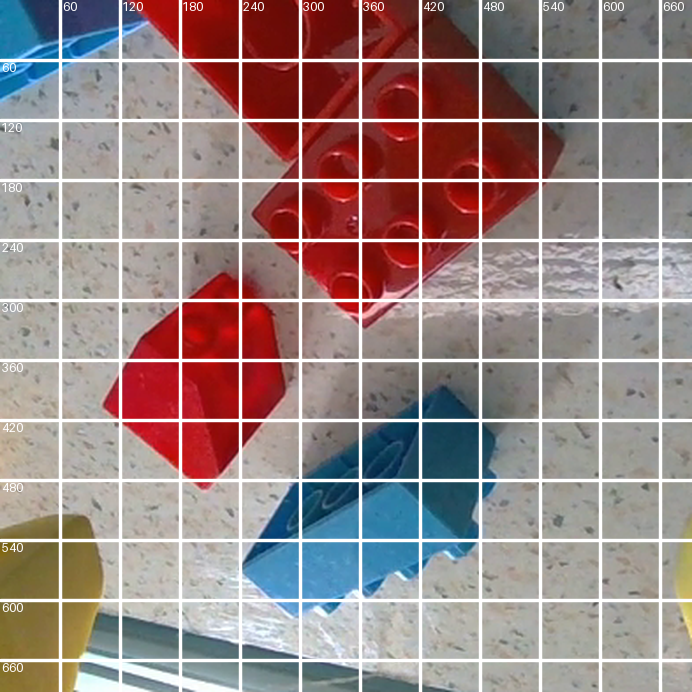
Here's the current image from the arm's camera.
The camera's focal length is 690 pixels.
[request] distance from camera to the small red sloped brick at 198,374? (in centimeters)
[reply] approximately 14.6 centimeters
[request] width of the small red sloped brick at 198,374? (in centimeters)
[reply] approximately 4.2 centimeters
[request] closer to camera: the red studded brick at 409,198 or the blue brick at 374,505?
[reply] the red studded brick
